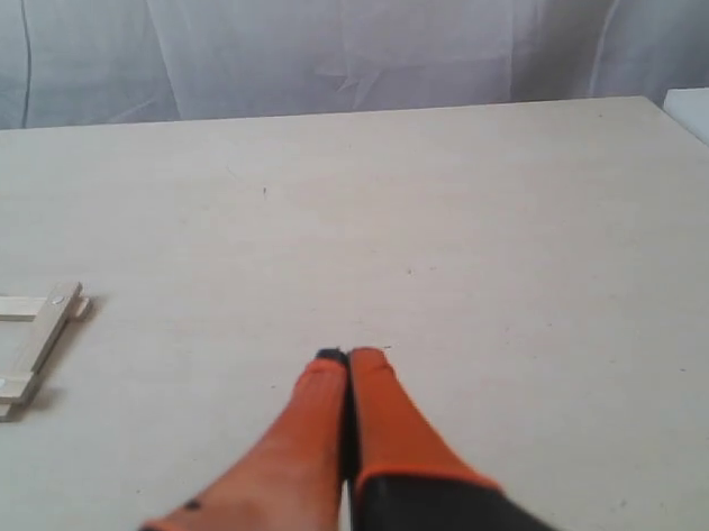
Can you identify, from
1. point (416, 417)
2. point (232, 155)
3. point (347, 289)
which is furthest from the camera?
point (232, 155)

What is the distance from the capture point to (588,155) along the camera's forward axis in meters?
0.555

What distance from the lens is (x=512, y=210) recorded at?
1.575 ft

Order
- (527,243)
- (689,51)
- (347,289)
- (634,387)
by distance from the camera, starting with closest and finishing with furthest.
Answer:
(634,387), (347,289), (527,243), (689,51)

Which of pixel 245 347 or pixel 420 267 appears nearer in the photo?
pixel 245 347

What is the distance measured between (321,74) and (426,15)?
160 millimetres

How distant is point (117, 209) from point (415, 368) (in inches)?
12.80

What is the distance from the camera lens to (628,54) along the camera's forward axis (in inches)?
29.43

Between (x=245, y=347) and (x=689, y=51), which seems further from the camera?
(x=689, y=51)

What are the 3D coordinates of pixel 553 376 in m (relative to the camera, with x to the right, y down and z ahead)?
(0.119, 0.066, 0.336)

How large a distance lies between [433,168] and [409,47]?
274 millimetres

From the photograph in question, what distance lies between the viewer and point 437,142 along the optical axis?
0.595 meters

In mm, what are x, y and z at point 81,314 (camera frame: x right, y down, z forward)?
(-190, 34, 389)

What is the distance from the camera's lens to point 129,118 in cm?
81.5

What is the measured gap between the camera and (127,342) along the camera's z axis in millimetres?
372

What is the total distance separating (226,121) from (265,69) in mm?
141

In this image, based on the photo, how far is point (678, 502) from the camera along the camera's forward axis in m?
0.274

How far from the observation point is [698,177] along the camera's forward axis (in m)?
0.511

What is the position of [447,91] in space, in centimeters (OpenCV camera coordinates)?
(13.2, -24.7, 77.6)

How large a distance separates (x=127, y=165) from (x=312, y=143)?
0.196 metres

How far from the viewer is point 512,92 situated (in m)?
0.778

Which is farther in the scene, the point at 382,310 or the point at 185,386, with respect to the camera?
the point at 382,310

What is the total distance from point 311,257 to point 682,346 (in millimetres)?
260
